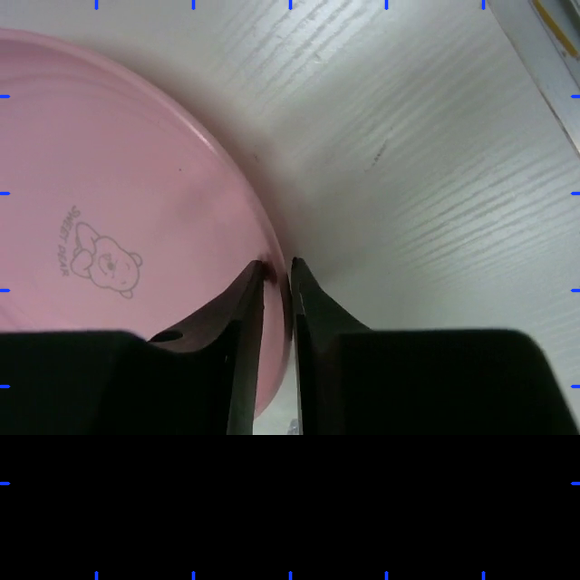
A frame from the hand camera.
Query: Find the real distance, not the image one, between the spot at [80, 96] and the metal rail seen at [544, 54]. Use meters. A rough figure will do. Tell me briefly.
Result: Roughly 0.16m in a straight line.
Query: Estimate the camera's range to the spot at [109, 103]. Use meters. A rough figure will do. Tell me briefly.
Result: Maybe 0.14m.
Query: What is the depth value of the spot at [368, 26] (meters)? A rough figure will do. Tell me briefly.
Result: Approximately 0.12m.
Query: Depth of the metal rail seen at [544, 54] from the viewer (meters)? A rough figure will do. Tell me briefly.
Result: 0.11m from the camera.
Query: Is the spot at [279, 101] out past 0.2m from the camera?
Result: No.
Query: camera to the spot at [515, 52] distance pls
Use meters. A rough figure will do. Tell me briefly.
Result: 0.11m.
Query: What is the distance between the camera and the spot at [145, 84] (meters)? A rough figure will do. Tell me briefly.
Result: Its depth is about 0.13m.
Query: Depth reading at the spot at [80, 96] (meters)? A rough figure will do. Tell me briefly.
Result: Maybe 0.14m.
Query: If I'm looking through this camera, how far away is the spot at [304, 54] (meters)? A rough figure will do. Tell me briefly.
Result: It's roughly 0.12m from the lens.
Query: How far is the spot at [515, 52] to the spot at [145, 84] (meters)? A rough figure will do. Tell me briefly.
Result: roughly 0.13m
